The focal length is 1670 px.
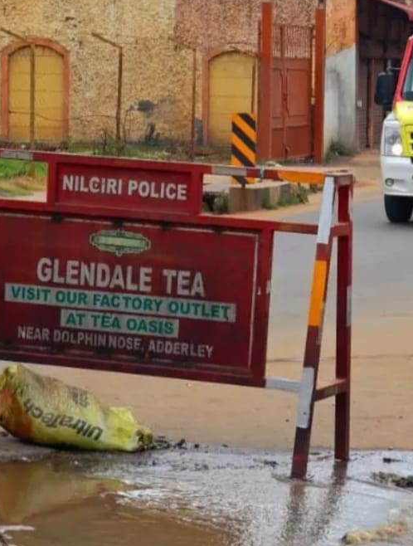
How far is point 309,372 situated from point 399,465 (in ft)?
2.36

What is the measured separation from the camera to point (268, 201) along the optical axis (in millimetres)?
22879

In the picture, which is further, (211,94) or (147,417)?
(211,94)

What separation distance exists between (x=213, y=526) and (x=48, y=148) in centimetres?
2793

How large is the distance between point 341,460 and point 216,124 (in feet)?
90.9

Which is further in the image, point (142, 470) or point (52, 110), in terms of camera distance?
point (52, 110)

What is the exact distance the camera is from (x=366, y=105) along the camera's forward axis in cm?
3878

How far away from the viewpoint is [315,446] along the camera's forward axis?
25.4 feet

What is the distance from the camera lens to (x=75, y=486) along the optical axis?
6.75m

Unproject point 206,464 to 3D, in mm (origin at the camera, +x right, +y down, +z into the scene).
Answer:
(2, 824, 7240)

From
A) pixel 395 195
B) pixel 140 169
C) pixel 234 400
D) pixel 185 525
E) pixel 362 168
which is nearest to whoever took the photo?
pixel 185 525

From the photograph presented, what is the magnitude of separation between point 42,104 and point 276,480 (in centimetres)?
2904

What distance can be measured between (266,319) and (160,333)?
0.49 metres

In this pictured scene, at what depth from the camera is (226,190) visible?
72.3ft

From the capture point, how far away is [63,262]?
746 cm

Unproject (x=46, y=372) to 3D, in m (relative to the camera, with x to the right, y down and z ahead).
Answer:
(-0.86, 0.54, 9.14)

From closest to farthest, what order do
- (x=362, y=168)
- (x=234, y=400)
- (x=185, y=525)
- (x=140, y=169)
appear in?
(x=185, y=525), (x=140, y=169), (x=234, y=400), (x=362, y=168)

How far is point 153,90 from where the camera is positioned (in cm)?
3498

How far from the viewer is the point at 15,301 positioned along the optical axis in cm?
755

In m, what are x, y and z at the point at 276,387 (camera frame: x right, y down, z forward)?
(0.30, 0.49, 7.11)

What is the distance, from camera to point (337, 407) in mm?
7353

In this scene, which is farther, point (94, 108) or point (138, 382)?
point (94, 108)

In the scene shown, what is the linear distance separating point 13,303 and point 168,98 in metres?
27.6
